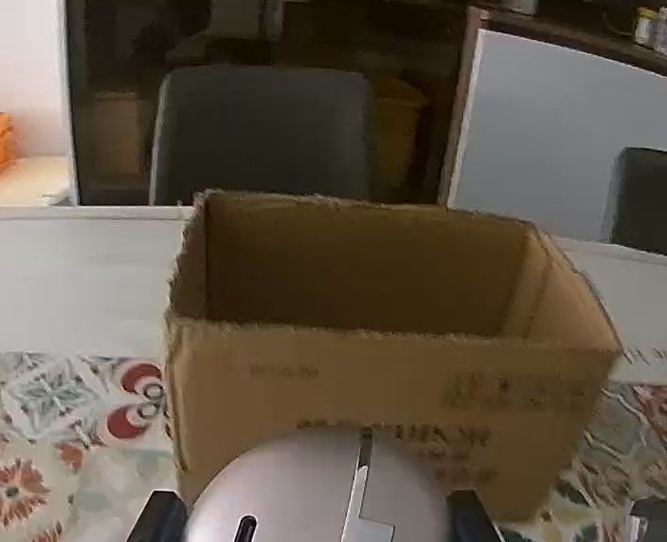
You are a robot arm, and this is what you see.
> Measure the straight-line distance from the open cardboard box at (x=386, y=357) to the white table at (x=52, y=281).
422 millimetres
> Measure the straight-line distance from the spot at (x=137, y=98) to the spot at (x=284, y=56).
339 millimetres
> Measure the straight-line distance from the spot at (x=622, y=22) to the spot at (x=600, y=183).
534 millimetres
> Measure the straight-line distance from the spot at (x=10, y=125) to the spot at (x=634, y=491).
1673 millimetres
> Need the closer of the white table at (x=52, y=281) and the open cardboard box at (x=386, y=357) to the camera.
the open cardboard box
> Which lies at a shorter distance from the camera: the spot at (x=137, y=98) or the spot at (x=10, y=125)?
the spot at (x=137, y=98)
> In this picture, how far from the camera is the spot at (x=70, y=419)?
392 millimetres
